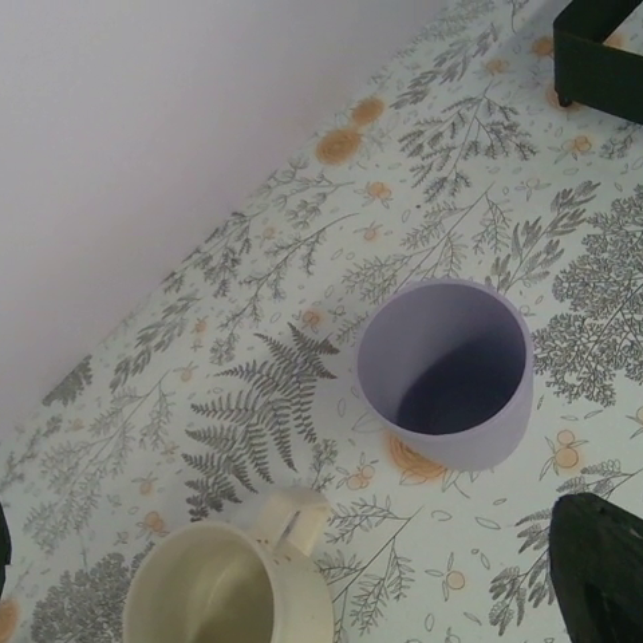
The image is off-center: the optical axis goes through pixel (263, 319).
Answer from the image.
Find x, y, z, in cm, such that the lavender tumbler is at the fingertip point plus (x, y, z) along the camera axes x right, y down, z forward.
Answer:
(10.2, -0.4, 23.5)
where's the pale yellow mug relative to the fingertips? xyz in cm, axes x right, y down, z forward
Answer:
(-2.3, 13.2, 25.9)
